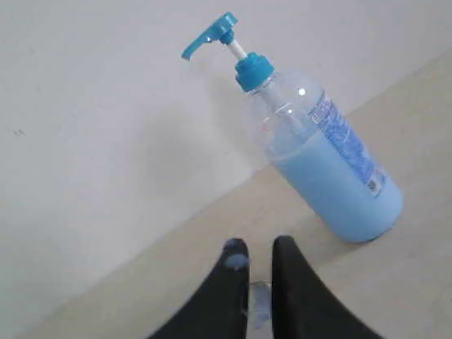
| range to the blue bottle | 36.0 cm |
| the blue bottle lateral side | Right |
